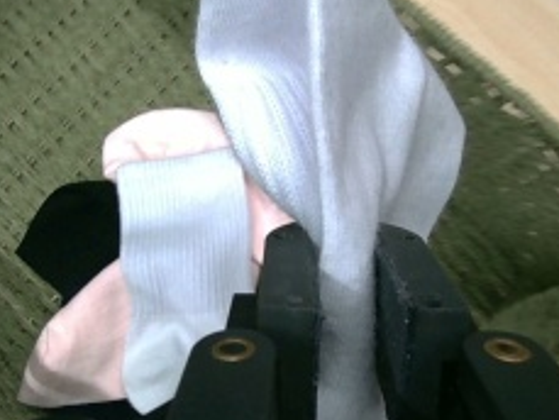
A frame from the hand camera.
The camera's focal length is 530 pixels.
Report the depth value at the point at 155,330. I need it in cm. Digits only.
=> 27.8
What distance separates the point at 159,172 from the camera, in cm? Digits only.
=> 29.8
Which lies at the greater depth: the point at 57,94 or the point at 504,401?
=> point at 57,94
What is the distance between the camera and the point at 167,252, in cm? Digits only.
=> 27.3
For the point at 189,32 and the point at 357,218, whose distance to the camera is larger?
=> point at 189,32
